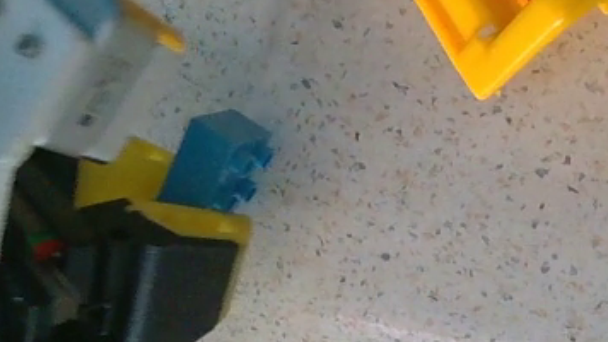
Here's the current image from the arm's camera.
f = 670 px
I need the width of the blue lego. Reply in plain English.
In reality, the blue lego is 3 cm wide.

Range to the blue lego? Reply in plain English.
The blue lego appears at a camera distance of 23 cm.

